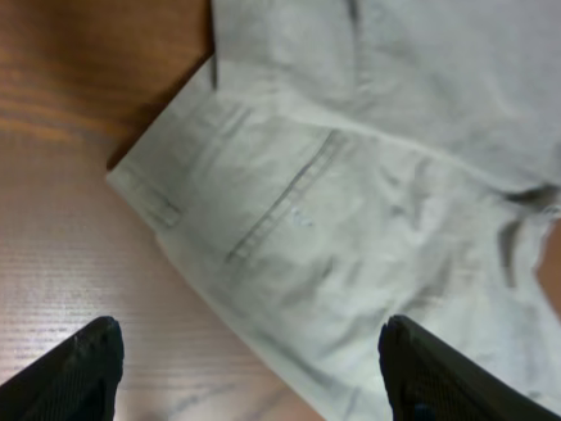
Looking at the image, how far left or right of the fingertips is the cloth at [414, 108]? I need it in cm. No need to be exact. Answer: 14 cm right
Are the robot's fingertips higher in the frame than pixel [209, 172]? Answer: no
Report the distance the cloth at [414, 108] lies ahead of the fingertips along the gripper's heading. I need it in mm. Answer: 289 mm
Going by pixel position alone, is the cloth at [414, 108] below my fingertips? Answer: no
